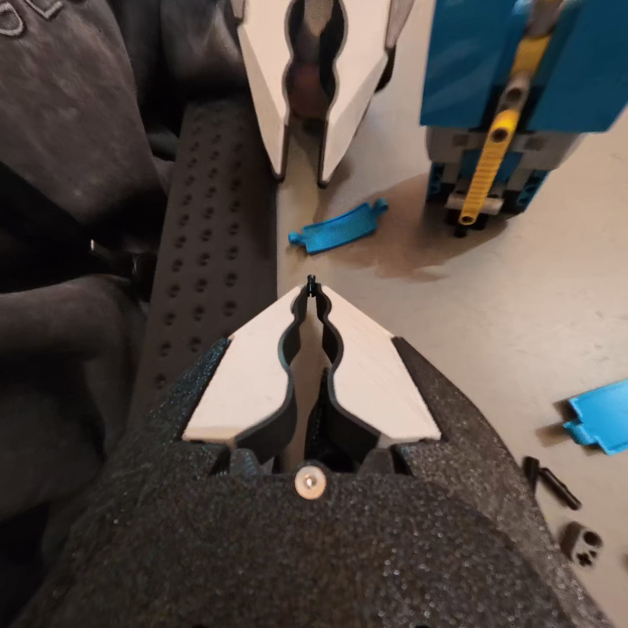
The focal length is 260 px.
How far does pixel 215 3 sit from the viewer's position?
231 millimetres

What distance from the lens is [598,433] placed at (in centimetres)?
11.6

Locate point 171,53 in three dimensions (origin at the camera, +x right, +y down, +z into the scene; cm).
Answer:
(-13.4, -24.3, 24.7)

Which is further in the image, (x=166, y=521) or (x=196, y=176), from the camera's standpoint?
(x=196, y=176)

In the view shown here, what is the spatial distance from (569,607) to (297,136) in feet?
0.969

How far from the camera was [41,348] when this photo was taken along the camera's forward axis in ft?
0.474

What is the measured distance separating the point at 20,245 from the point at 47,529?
0.175m

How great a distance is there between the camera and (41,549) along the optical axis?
16.3 centimetres

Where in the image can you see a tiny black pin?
[310, 282]

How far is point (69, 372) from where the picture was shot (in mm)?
158

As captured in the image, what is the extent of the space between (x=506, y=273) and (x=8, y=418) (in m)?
0.275

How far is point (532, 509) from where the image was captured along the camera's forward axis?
5.1 cm

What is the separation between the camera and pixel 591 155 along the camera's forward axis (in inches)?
6.43

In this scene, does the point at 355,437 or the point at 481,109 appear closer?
the point at 355,437

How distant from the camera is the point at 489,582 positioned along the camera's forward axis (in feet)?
0.131

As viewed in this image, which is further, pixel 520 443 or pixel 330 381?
pixel 520 443

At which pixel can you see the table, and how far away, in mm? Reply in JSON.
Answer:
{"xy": [476, 322], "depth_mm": 149}

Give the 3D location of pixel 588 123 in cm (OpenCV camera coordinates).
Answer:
(9.4, -6.5, 9.0)

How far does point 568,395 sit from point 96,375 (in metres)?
0.267
